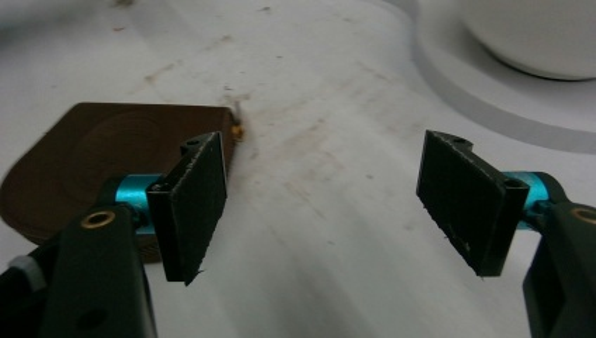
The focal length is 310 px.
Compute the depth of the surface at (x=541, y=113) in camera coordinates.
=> 15.5 centimetres
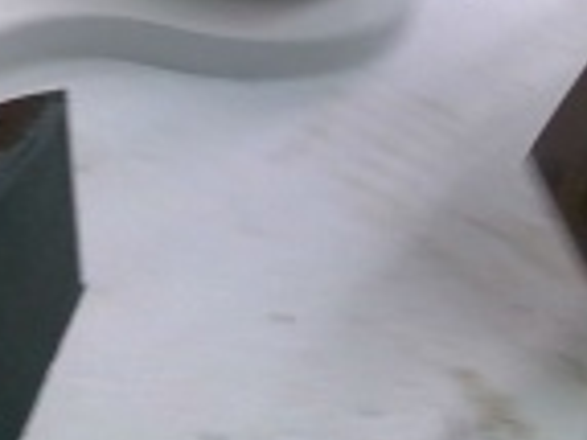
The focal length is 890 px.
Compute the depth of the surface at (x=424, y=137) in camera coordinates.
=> 28.1 centimetres
